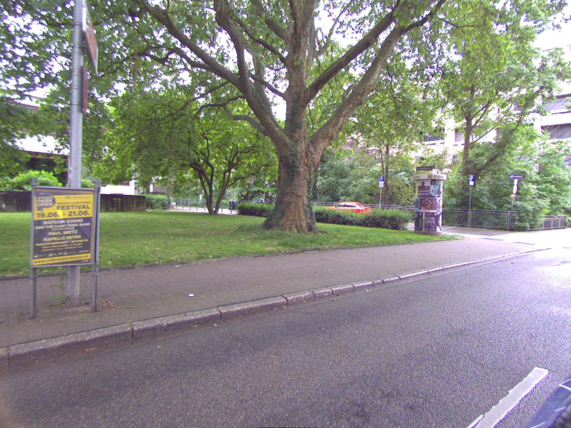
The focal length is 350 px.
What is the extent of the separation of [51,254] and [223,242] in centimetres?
592

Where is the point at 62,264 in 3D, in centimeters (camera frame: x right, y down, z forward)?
(-269, 59, 427)

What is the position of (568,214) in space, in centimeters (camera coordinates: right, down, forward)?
(2253, 2, 2822)

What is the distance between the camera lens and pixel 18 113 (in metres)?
10.9

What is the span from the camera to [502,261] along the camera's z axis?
10282 mm

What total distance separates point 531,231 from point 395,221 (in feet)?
28.7

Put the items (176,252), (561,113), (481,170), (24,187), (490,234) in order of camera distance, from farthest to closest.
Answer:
(561,113), (481,170), (24,187), (490,234), (176,252)

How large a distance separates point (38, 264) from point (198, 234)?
7549 mm

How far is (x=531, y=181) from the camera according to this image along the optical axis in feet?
91.7

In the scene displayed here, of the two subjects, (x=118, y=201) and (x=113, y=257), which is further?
(x=118, y=201)

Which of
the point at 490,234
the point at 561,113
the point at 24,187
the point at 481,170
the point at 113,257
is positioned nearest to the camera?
the point at 113,257

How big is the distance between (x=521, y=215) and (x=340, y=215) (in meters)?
11.3

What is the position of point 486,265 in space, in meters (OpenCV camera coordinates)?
(5.54, 1.35, 9.77)

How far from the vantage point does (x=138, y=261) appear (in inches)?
286

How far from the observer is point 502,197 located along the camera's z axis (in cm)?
2963

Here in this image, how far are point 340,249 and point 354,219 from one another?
12.3m

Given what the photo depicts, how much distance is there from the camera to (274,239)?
1081cm

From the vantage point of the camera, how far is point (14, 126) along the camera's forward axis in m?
11.8

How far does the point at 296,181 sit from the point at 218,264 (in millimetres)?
5285

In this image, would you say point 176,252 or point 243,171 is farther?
point 243,171

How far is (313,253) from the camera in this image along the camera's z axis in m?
9.73

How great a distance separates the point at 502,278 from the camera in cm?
787

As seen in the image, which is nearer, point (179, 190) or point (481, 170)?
point (481, 170)
